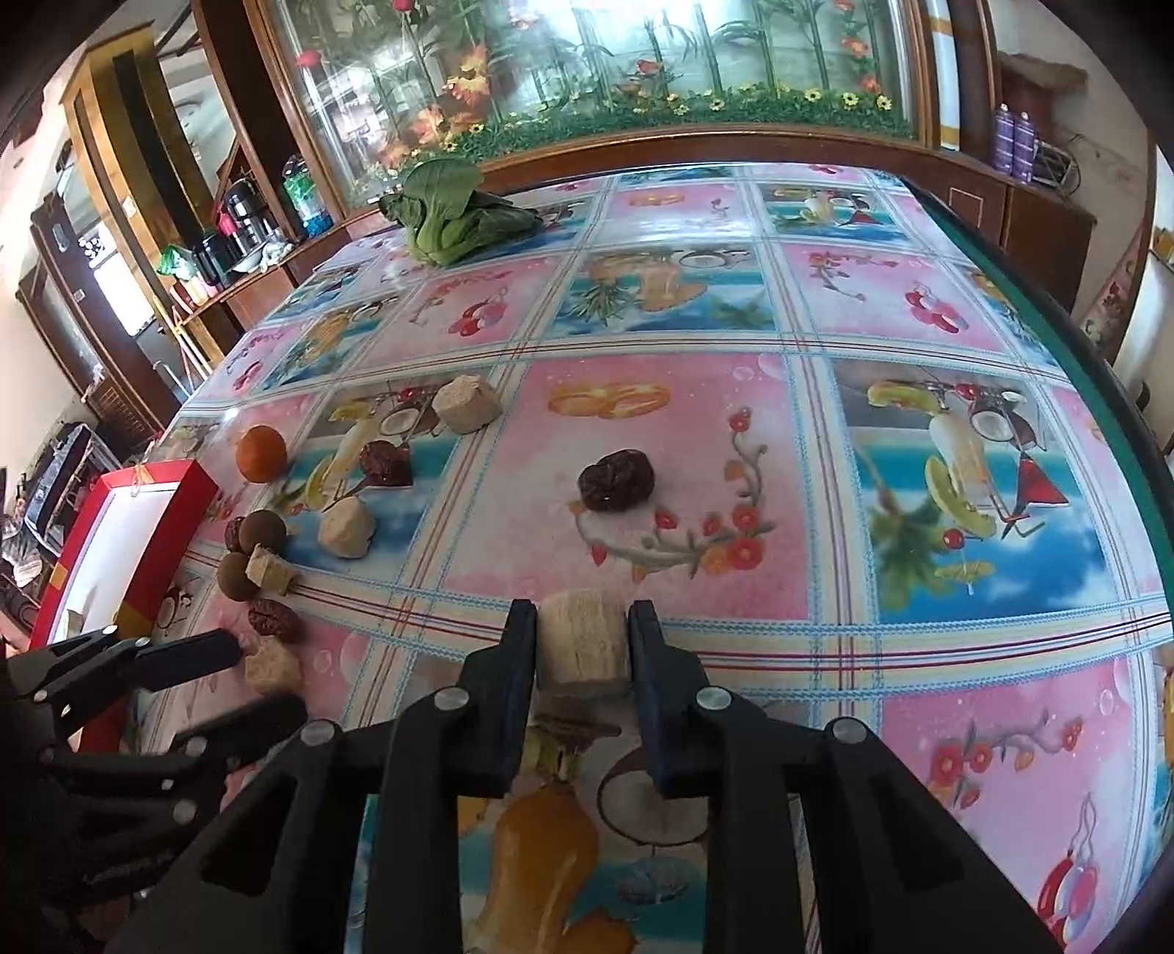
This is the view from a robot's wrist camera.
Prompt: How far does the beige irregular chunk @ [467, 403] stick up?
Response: It's 0.7 inches tall.

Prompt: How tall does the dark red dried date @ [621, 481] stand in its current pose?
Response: It stands 0.6 inches high.

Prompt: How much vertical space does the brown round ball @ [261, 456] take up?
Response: I'd say 1.1 inches.

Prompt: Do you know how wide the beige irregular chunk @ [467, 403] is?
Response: Best guess: 1.0 inches.

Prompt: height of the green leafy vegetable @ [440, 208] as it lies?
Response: It's 3.4 inches tall.

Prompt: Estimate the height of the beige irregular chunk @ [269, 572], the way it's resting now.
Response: It stands 0.7 inches high.

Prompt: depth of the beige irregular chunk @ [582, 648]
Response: It's about 4.2 inches away.

